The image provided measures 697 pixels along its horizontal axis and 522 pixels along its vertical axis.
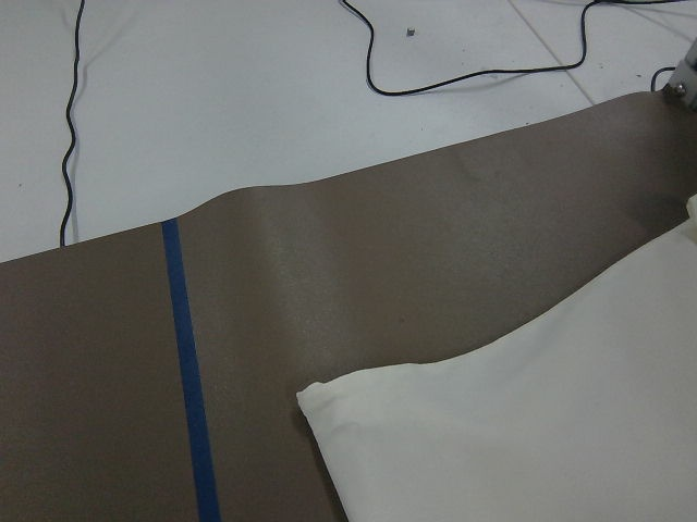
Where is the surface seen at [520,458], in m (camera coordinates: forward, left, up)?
(0.248, -0.084, -0.095)

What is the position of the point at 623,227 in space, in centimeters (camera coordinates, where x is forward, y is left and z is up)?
(31.4, -17.0, 2.2)

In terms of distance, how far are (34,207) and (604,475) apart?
51.1cm

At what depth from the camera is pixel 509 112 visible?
0.518 meters

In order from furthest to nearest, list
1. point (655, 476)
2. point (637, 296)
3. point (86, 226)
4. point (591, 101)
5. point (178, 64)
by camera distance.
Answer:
point (178, 64), point (591, 101), point (86, 226), point (637, 296), point (655, 476)

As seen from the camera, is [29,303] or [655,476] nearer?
[655,476]

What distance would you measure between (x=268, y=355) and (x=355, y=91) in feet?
1.170

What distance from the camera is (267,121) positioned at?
52.9cm

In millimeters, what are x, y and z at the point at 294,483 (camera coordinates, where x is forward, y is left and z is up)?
(248, 27, -108)

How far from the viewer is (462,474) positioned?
0.246 m

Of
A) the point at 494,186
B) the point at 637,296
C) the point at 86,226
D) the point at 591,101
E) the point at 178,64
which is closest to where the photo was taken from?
the point at 637,296

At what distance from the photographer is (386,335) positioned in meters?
0.285

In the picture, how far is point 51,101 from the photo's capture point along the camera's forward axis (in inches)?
22.09

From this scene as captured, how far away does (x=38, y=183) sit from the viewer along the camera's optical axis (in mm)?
498

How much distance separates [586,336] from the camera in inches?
10.94

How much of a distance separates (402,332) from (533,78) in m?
0.387

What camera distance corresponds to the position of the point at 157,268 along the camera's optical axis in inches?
12.44

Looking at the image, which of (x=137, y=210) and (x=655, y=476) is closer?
(x=655, y=476)

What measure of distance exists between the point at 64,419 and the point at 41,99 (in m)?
0.441

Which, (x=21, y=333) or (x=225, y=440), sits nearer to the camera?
(x=225, y=440)

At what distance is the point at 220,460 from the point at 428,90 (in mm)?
429

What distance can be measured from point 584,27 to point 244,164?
421 millimetres

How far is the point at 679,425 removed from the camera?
251mm
